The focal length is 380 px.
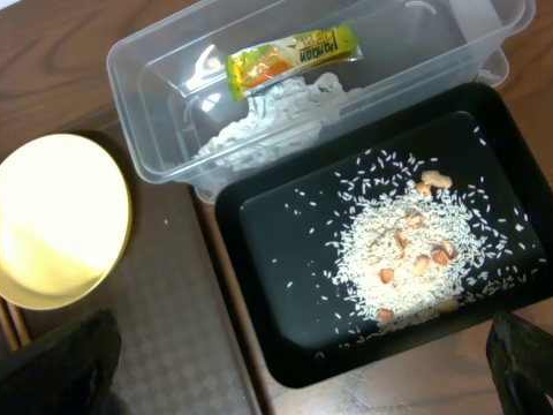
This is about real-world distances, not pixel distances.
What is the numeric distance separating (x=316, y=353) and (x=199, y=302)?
0.409 feet

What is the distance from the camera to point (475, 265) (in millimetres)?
324

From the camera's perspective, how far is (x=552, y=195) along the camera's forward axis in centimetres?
28.6

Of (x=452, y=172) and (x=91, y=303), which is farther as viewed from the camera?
(x=91, y=303)

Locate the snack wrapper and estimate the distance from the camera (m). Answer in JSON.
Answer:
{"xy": [292, 58], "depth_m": 0.366}

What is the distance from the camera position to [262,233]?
1.226 ft

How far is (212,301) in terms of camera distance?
1.234 feet

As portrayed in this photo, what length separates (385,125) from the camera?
34.5 centimetres

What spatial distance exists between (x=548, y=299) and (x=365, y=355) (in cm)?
16.7

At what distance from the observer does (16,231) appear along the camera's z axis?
435 mm

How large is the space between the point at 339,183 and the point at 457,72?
0.14 metres

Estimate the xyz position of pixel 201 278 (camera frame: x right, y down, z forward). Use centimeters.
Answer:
(-7.5, 7.1, 38.2)

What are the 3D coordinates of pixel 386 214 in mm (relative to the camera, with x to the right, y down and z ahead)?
(104, 7, 348)

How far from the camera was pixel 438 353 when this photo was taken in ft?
1.06

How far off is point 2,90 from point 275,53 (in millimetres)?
353

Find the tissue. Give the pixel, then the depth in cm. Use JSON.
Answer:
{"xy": [262, 115], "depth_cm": 37.2}

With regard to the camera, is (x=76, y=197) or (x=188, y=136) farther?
(x=76, y=197)

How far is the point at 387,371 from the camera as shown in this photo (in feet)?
1.08
